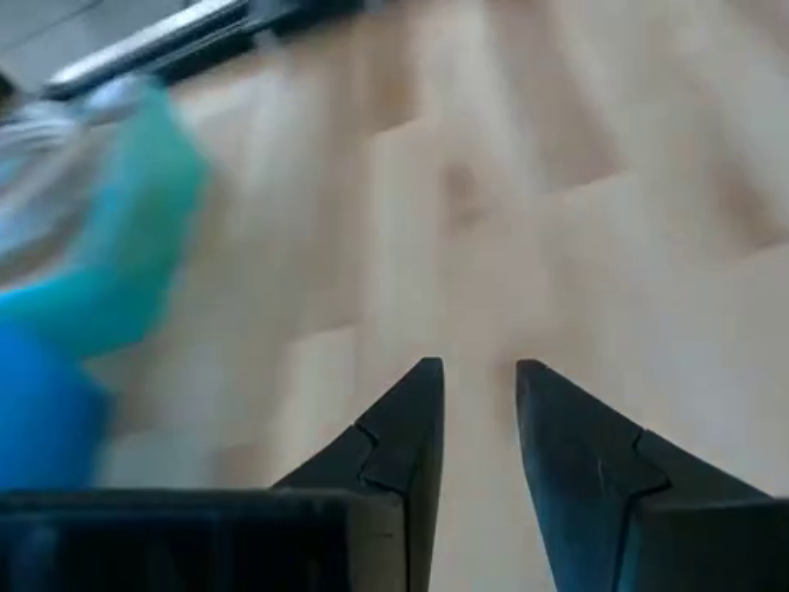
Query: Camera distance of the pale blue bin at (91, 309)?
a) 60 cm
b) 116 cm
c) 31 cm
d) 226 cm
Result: c
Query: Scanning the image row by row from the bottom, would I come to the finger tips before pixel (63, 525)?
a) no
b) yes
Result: a
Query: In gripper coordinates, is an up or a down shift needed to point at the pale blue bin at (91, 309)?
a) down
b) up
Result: a
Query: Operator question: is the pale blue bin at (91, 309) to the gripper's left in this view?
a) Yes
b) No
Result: a
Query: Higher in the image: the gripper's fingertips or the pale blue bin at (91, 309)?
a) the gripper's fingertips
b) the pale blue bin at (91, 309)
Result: b
